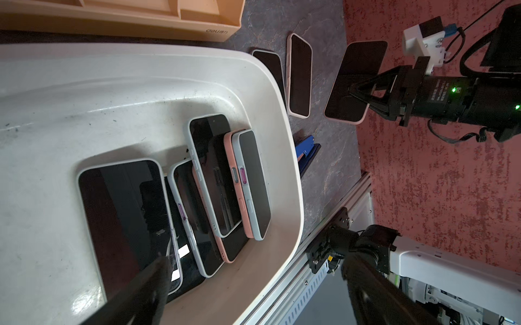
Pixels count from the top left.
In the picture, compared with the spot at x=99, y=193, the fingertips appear lower.
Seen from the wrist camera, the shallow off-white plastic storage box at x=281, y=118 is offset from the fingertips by 3 centimetres right.
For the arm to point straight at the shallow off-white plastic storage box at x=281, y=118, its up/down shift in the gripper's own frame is 2 centimetres up.
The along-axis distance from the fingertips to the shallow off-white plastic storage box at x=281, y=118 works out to 20 centimetres.
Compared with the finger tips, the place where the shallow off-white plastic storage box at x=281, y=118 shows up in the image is higher.
